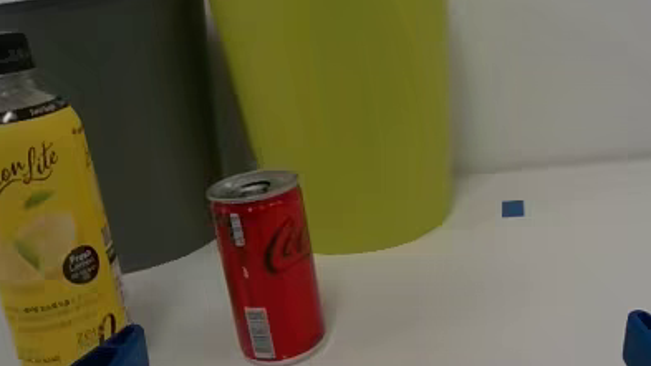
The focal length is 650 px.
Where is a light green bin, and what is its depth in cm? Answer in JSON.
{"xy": [338, 96], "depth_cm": 47.6}
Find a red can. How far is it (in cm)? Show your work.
Position in the image: (269, 267)
Endpoints: (250, 173), (289, 359)
Span in pixels = sqrt((289 - 250)^2 + (359 - 173)^2) = 190 px
True span: about 11.2 cm
Distance from the camera = focal length * true span / span in pixels = 650 * 11.2 / 190 = 38.3 cm
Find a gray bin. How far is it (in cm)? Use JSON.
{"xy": [126, 115], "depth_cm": 50.5}
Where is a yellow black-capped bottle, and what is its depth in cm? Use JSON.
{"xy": [48, 239], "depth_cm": 34.4}
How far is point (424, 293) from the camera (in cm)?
44.1
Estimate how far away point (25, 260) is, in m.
0.34
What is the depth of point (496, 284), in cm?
44.1
